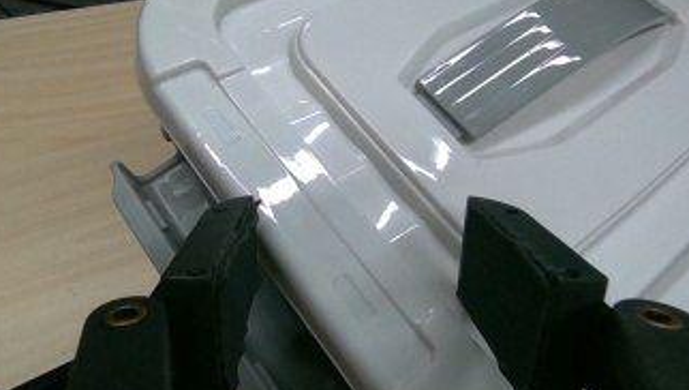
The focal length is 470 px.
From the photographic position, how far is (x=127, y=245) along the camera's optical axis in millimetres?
230

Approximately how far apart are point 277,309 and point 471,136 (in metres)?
0.08

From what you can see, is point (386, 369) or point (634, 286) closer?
point (386, 369)

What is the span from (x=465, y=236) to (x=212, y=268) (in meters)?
0.05

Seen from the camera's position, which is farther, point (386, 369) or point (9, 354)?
point (9, 354)

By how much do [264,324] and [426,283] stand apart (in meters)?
0.04

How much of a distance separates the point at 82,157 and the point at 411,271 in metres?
0.22

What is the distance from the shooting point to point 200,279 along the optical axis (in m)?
0.07

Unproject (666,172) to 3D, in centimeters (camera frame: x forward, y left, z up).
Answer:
(15.2, -10.2, 0.7)

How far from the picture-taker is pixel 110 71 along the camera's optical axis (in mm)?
290

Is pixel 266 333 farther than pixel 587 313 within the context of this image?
Yes

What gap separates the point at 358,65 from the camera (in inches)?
6.02

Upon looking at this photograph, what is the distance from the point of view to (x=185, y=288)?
7.0cm

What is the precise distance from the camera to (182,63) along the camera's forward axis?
12.9 centimetres

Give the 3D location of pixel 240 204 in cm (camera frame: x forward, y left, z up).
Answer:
(9.4, 2.1, -0.2)

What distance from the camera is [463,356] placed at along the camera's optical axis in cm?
9.4

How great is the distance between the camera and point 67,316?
0.21 m

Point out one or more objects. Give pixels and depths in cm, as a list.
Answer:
- lid [510,170]: 13.9 cm
- grey latch [152,217]: 11.9 cm
